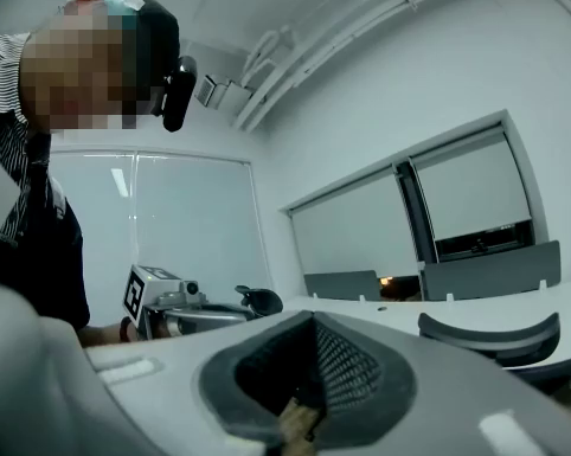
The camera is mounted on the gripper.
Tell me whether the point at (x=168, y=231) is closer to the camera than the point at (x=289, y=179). Yes
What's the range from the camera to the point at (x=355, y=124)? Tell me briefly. Depth: 1.26m.
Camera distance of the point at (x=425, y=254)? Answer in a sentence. It's about 1.09m away.
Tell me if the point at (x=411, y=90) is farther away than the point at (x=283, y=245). No
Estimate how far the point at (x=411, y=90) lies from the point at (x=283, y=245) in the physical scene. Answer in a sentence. It's about 1.94m.
